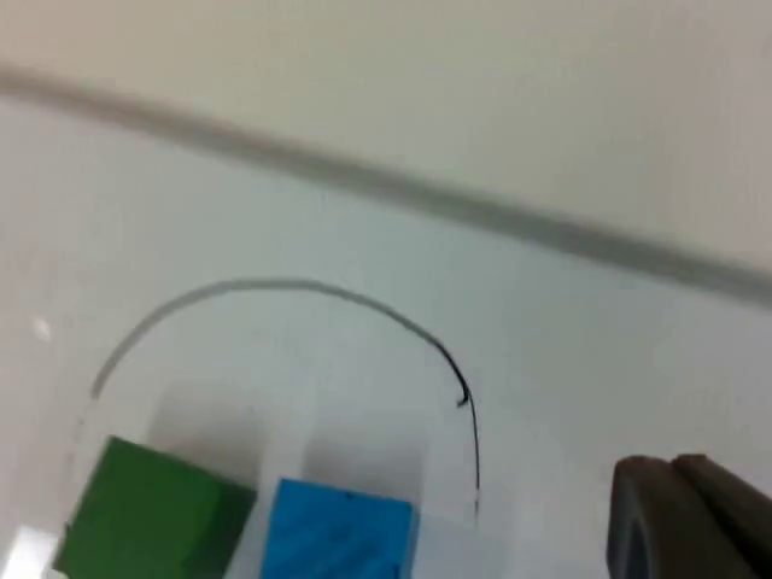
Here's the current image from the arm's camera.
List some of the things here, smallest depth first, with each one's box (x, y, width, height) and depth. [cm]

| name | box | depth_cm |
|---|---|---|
| blue cube | [261, 479, 158, 100] | 24.5 |
| green cube | [53, 438, 203, 141] | 25.5 |

